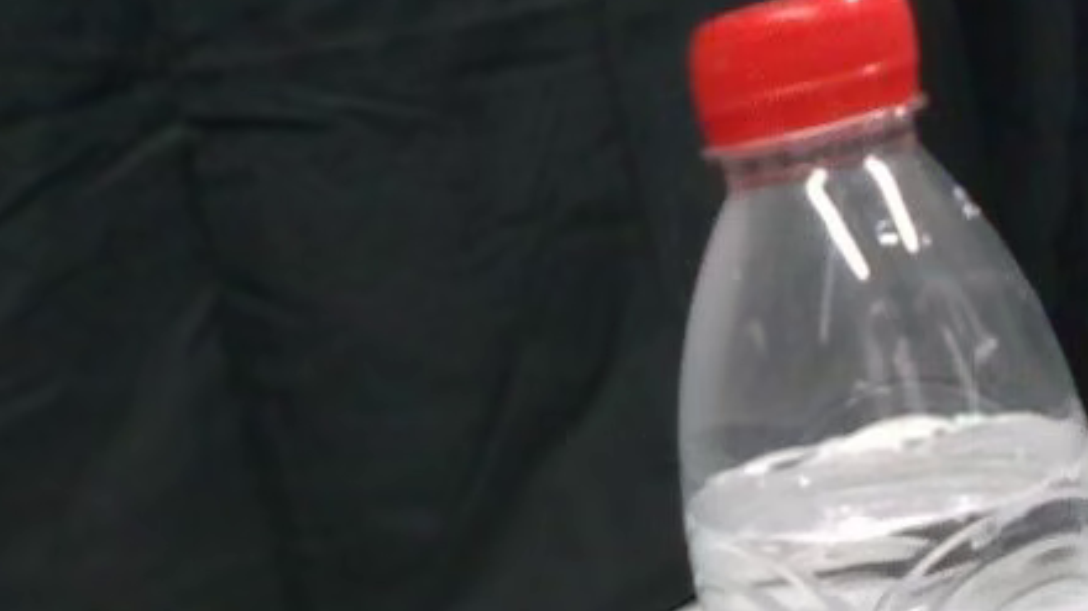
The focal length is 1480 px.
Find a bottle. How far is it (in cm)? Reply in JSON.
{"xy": [898, 528], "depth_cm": 21.2}
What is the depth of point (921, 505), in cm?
21.0
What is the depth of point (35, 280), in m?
0.524
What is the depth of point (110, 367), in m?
0.545
